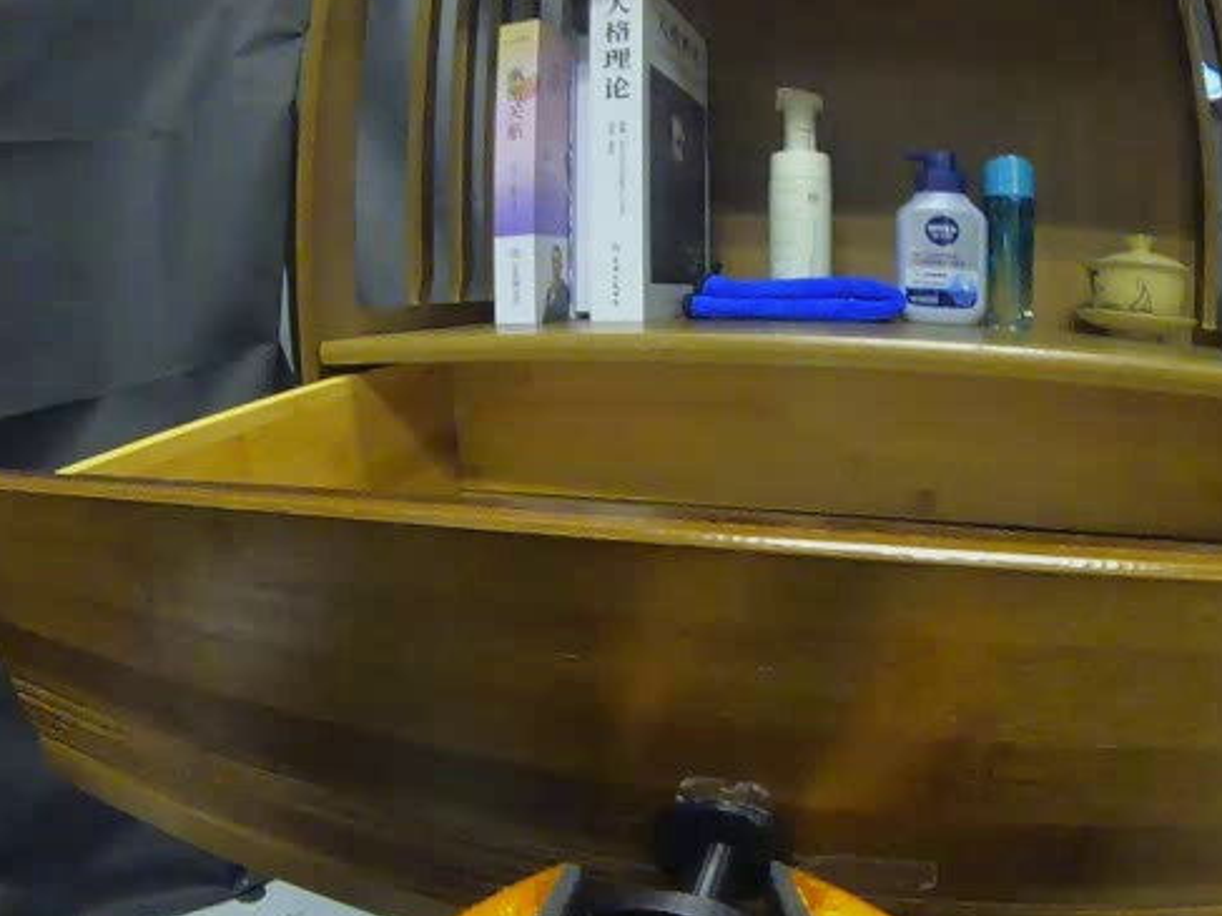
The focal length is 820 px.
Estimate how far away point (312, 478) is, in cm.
37.4
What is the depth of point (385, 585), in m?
0.153
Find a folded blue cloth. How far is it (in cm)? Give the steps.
Location: (799, 297)
Opposite edges: (691, 298), (907, 302)
Size in the image = sqrt((907 - 691)**2 + (302 - 298)**2) = 216 px
Real size ~ 13.7 cm
Distance from the camera = focal length * real size / size in the image = 820 * 13.7 / 216 = 52.0 cm
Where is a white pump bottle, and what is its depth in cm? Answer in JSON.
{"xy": [799, 186], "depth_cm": 51.9}
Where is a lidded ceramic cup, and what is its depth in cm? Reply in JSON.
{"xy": [1140, 287], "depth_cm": 47.2}
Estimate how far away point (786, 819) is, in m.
0.155
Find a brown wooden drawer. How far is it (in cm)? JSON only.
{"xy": [824, 696], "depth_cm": 13.9}
